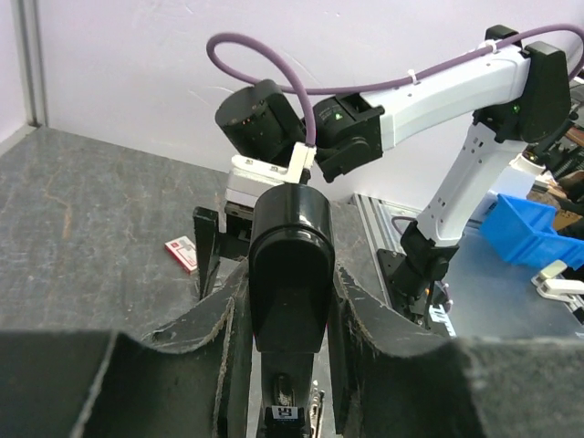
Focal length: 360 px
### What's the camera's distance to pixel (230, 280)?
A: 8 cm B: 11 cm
B: 11 cm

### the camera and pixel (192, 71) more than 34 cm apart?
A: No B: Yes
B: Yes

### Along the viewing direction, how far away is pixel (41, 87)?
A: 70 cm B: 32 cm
A: 70 cm

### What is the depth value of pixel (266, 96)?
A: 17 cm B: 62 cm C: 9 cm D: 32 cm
D: 32 cm

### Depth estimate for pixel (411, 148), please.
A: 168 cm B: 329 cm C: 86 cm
C: 86 cm

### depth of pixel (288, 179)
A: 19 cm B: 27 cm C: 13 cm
B: 27 cm

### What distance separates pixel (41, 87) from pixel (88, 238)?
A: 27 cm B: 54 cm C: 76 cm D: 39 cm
D: 39 cm

